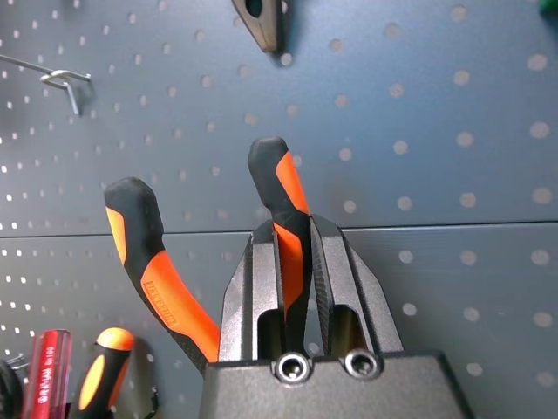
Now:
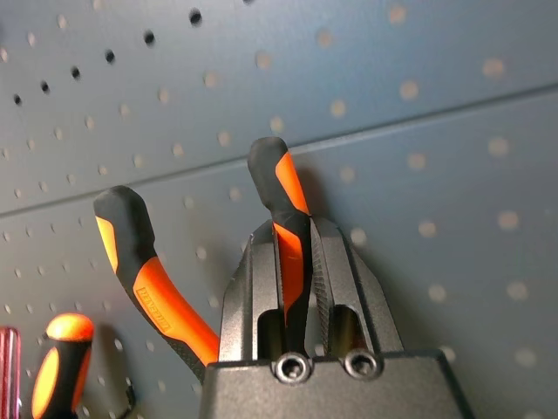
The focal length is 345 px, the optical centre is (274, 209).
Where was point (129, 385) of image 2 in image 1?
[154, 393]
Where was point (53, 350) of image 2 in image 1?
[101, 356]
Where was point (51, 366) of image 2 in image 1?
[98, 369]
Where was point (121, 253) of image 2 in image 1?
moved
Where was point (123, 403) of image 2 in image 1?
[147, 408]
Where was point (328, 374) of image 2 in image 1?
on the gripper
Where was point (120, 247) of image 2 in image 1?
moved
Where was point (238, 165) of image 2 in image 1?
hidden
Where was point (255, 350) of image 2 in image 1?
on the gripper
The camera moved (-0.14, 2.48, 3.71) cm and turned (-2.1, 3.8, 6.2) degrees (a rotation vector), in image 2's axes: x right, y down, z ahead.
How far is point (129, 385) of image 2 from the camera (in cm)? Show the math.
Same point in image 1: (154, 393)
Lens distortion: small
Without the rotation = (154, 393) rotated by (2.1, -3.8, -6.2) degrees = (151, 394)
Parallax in x = 151 - 129 = 22 px
Pixels from centre = 151 - 274 = -123 px
Depth = (focal length · move right - pixels from centre · move ahead) / parallax = (345 · (-0.14) - (-123) · 3.71) / 22 = (-48.3 - (-456.33)) / 22 = 408.03 / 22 = 18.5 cm
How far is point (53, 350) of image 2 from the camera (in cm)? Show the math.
Same point in image 1: (101, 356)
Lens distortion: small
Without the rotation = (101, 356) rotated by (2.1, -3.8, -6.2) degrees = (91, 365)
Parallax in x = 91 - 53 = 38 px
Pixels from centre = 91 - 274 = -183 px
Depth = (focal length · move right - pixels from centre · move ahead) / parallax = (345 · (-0.14) - (-183) · 3.71) / 38 = (-48.3 - (-678.93)) / 38 = 630.63 / 38 = 16.6 cm
